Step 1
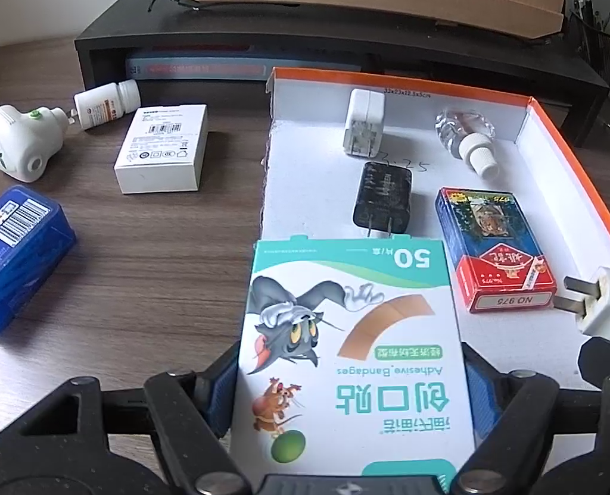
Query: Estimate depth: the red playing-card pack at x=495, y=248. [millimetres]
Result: 258
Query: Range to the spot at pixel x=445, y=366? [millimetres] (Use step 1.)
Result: 120
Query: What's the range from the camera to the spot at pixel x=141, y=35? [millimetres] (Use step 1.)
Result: 320
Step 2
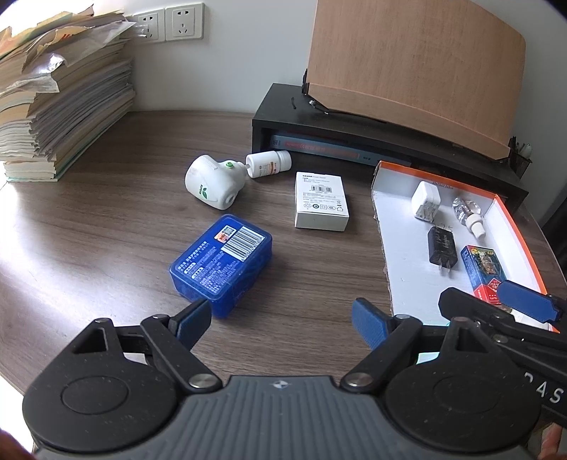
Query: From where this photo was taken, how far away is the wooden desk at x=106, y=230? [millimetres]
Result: 272
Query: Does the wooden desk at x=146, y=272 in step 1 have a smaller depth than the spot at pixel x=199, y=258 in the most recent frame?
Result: no
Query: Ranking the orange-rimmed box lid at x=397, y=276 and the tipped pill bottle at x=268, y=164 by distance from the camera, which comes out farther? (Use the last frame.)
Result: tipped pill bottle
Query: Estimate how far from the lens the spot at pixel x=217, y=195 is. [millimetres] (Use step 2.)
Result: 283
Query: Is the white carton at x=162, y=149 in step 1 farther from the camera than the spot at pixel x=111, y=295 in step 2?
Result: yes
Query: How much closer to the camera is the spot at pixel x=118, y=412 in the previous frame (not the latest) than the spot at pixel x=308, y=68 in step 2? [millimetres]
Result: 235
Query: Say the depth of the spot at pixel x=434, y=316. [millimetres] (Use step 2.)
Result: 235
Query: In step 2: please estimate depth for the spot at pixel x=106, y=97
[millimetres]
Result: 393
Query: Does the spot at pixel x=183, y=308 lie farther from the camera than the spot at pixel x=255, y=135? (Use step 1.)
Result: no
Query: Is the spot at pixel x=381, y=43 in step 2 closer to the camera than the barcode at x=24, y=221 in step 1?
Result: no
